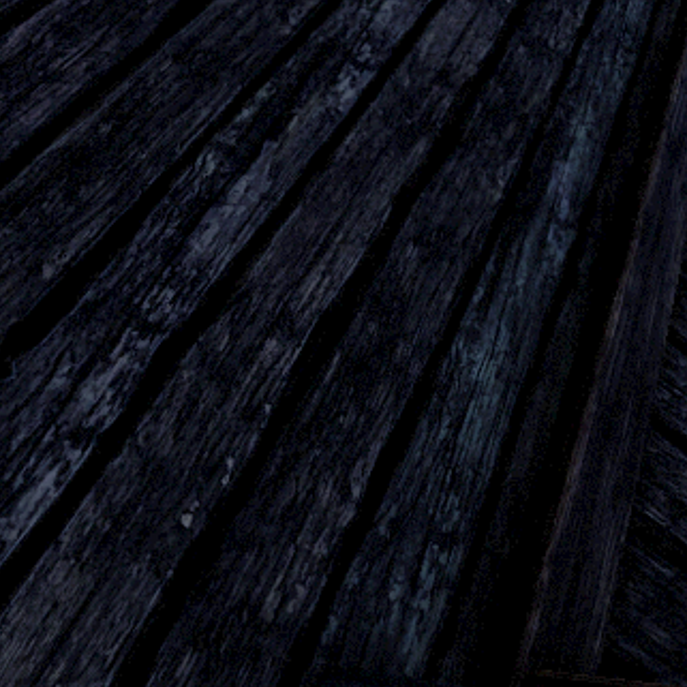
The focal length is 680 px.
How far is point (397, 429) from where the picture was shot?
1566mm

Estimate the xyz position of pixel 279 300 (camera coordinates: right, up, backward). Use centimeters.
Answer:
(-14, 10, -153)

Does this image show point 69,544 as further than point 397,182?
No

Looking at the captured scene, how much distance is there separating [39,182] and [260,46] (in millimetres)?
712

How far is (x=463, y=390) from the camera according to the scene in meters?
1.67

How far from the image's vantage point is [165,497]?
1315mm

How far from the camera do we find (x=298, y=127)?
170 centimetres

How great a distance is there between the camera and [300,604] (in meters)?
1.37

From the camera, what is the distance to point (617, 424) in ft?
5.53

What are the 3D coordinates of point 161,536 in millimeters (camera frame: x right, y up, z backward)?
(-325, -331, -1294)

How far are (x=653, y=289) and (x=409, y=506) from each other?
3.11ft

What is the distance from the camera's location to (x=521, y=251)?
6.24 feet

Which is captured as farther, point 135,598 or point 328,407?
point 328,407

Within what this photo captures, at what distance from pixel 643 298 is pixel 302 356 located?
3.22 feet

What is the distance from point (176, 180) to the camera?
1.51 meters

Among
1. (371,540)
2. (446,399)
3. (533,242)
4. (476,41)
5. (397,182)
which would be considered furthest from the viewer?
(476,41)

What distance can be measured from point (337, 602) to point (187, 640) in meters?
0.29

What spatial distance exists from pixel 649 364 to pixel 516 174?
65cm

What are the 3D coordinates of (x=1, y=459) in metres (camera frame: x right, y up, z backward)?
(-0.59, -0.19, -1.22)

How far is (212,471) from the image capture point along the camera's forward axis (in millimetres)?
1365

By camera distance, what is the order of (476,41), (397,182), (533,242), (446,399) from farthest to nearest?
1. (476,41)
2. (533,242)
3. (397,182)
4. (446,399)

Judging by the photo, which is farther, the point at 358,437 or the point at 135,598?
the point at 358,437

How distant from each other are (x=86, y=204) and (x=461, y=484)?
3.33ft
